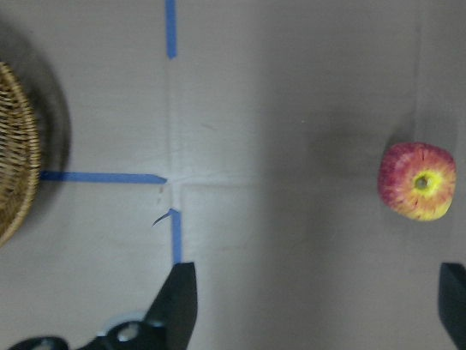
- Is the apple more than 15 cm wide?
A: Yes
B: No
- B
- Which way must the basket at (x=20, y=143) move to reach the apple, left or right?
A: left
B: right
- B
